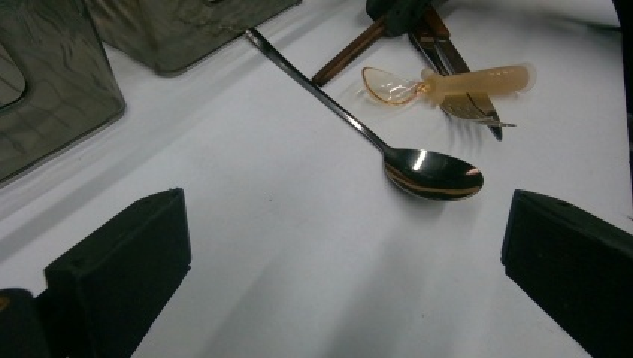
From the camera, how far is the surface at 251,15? Approximately 226mm
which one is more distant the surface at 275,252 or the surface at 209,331 The surface at 275,252
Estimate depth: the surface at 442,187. Approximately 151mm
